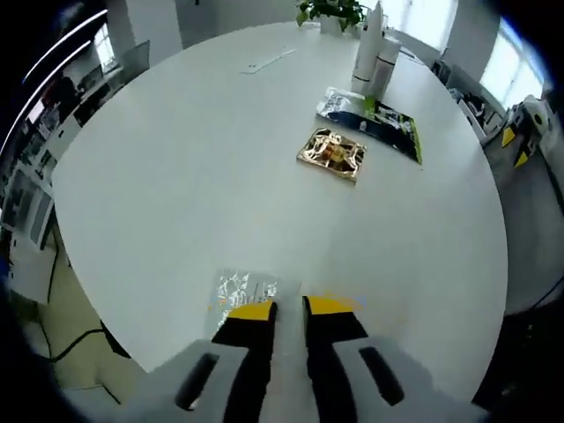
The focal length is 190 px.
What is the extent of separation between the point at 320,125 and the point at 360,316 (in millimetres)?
209

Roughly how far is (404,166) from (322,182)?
114 mm

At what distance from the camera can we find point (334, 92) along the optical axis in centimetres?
25.2

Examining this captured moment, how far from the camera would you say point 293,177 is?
0.570ft

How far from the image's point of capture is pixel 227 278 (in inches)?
5.21

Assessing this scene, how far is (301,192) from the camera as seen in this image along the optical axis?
0.547ft

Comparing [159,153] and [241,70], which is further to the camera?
[241,70]

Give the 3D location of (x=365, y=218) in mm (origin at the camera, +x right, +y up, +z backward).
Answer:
(72, -7, -156)

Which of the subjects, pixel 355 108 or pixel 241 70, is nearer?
pixel 355 108

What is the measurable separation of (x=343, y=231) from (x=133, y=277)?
20.1 cm

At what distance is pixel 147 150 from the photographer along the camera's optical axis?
194 mm

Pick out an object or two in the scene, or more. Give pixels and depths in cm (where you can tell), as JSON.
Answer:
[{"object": "potted plant", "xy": [330, 11]}, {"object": "silver foil sachet", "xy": [242, 289], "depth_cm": 12.9}, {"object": "round white table", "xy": [176, 176], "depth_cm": 17.3}, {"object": "gold sachet", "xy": [332, 152], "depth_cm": 18.8}, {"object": "thin white strip", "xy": [264, 62], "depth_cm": 32.2}]

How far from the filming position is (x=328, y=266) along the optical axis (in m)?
0.138

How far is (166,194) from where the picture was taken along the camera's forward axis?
0.164 metres

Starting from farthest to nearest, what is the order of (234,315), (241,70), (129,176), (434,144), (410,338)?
1. (241,70)
2. (434,144)
3. (129,176)
4. (410,338)
5. (234,315)

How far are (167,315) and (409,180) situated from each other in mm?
279

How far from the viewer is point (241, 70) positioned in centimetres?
29.9

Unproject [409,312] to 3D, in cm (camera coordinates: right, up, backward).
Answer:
(10.9, -8.8, -11.8)
